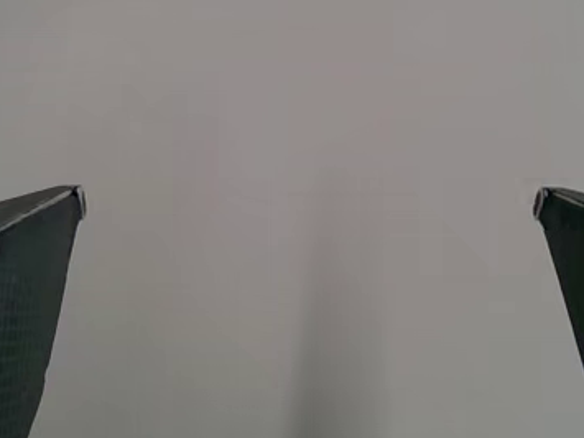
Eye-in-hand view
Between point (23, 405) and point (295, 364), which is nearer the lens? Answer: point (23, 405)
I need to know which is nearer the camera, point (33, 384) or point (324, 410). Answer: point (33, 384)
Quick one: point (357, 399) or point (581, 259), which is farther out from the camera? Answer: point (357, 399)
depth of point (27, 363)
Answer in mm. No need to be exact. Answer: 80 millimeters
